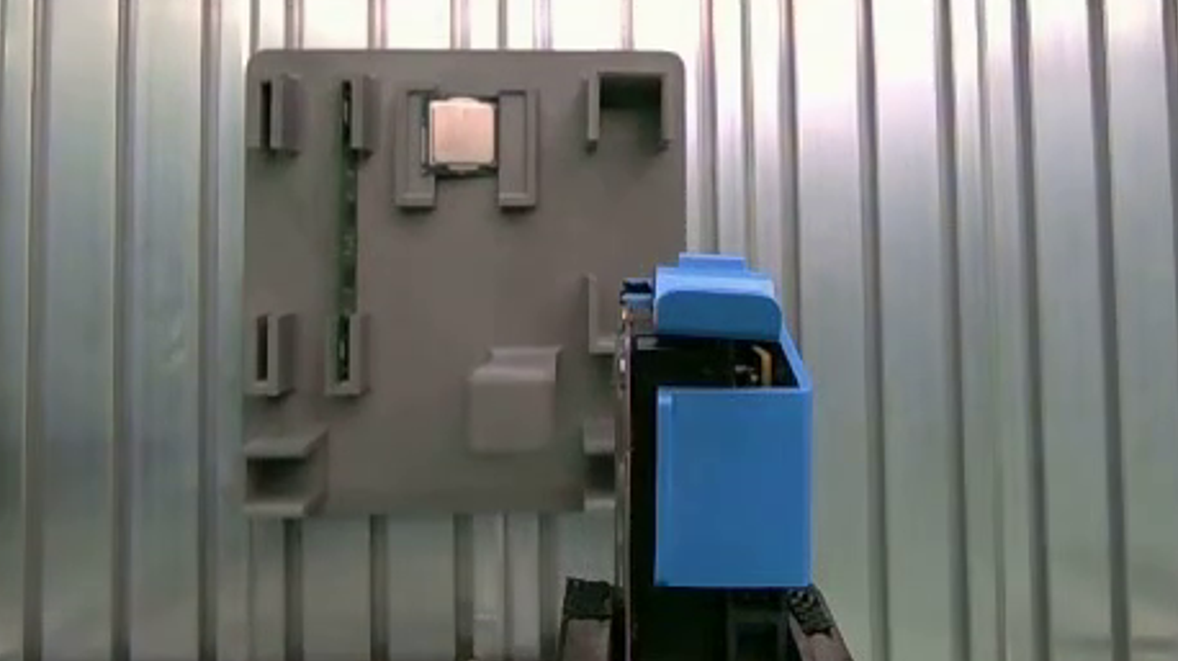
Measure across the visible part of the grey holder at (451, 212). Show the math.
True size: about 21.4 cm
Edges: (464, 52), (464, 510)
Size in pixels = 510 - 52 = 458 px
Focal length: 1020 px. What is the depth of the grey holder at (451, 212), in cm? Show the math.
Depth = focal length * true size / size in pixels = 1020 * 21.4 / 458 = 47.7 cm
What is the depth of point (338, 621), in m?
0.470
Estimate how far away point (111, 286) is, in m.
0.474
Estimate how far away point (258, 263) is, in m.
0.471
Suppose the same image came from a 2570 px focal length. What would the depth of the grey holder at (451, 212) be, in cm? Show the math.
Depth = focal length * true size / size in pixels = 2570 * 21.4 / 458 = 120.1 cm
